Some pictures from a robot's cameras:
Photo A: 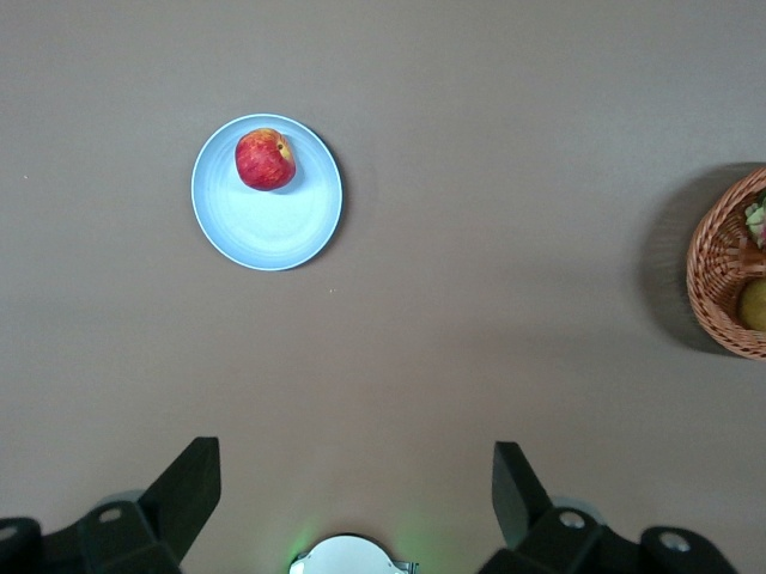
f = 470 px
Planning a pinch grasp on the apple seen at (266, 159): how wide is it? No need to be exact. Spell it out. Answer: seven centimetres
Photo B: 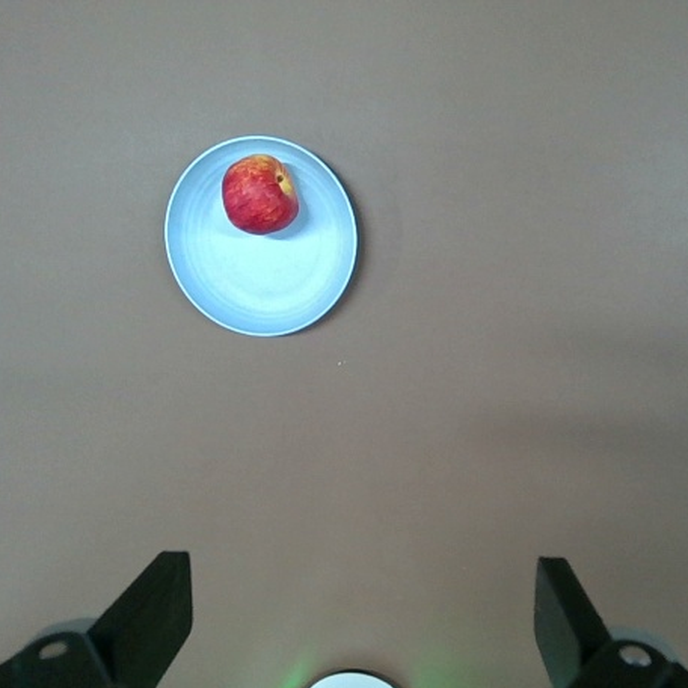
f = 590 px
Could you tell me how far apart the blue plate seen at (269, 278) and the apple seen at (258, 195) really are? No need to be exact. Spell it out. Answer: thirteen centimetres
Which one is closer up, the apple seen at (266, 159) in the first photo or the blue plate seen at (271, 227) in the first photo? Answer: the apple
